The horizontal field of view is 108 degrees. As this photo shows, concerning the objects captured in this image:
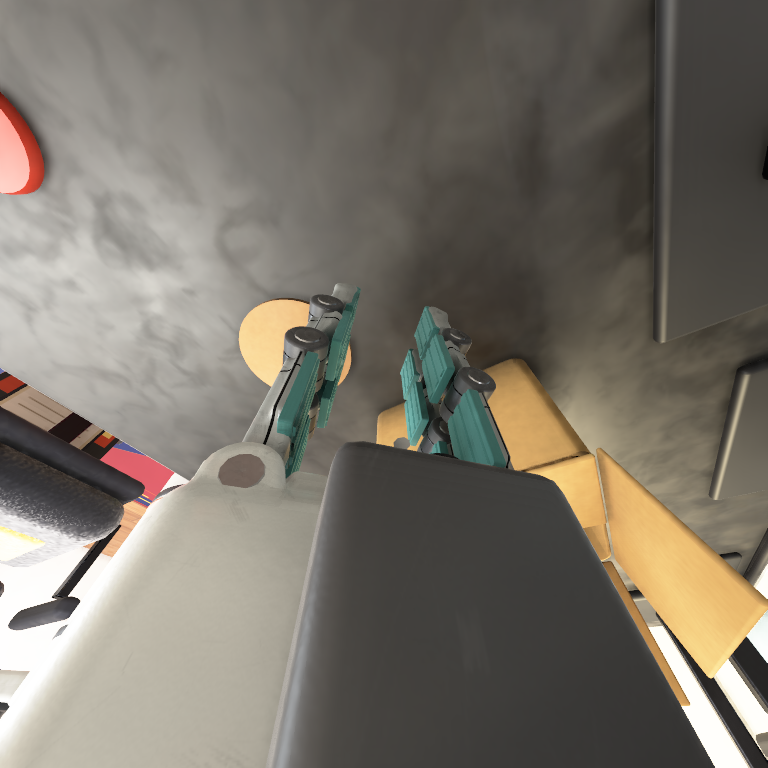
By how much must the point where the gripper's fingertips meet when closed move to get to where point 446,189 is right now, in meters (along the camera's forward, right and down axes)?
(0.013, 0.038, -0.096)

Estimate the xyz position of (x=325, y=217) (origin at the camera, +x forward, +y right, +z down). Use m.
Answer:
(0.171, -0.036, -0.103)

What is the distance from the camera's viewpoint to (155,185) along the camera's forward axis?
6.40 inches

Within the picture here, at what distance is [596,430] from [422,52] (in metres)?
0.320

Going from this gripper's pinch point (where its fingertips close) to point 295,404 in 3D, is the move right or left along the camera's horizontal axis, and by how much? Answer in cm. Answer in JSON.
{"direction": "left", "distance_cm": 2.1}

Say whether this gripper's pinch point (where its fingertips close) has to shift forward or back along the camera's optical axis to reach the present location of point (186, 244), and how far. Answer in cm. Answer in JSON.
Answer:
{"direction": "forward", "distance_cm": 3.3}

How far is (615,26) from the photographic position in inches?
4.89

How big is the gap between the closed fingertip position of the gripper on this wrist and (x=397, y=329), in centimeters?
7.3

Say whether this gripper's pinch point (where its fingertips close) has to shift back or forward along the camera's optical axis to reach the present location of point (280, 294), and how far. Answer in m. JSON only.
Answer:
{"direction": "forward", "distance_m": 0.052}

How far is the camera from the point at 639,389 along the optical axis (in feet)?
0.811

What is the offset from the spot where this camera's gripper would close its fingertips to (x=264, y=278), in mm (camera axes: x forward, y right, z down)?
(45, -83, -56)

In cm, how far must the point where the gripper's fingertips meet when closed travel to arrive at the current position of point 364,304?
7.0

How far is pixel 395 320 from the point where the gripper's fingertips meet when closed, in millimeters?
71

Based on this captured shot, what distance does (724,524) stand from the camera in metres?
0.387

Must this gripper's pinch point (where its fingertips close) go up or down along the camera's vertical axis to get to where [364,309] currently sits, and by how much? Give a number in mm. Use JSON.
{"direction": "up", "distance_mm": 38}

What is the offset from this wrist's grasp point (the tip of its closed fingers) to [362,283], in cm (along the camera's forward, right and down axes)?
(4.6, -1.4, -5.3)

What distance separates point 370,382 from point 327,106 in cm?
17.7

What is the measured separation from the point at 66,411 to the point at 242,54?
156.1 centimetres

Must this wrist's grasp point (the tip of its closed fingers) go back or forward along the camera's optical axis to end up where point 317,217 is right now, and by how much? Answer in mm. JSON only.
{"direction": "forward", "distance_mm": 22}

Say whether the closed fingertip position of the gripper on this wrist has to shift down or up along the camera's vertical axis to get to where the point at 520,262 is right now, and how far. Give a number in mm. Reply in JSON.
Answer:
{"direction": "up", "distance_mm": 64}
